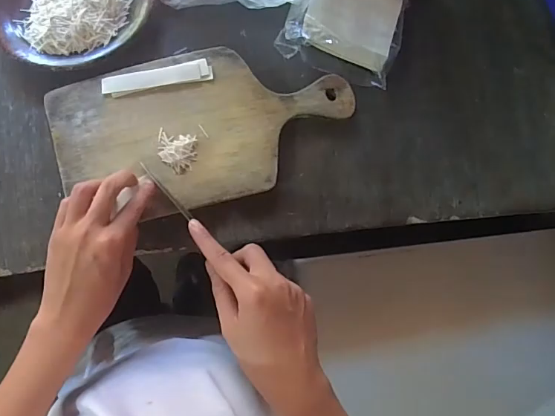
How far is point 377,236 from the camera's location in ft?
1.82

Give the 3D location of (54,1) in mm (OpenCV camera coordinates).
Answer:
(-221, -240, 426)

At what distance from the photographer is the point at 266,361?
1.173 ft

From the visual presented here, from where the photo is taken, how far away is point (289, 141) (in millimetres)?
493

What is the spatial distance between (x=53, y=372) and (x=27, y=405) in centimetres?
4.0

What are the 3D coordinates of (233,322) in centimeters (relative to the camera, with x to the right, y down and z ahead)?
(-3.6, 9.7, 37.9)

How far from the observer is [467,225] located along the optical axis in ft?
1.80

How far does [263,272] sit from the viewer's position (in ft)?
1.27

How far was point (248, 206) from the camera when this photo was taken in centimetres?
47.7

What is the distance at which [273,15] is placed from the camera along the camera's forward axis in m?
0.49

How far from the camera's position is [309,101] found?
0.48 metres

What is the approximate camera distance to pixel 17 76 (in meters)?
0.44

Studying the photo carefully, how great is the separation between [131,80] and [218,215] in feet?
0.54

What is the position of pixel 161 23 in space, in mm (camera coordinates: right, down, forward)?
(-113, -210, 475)
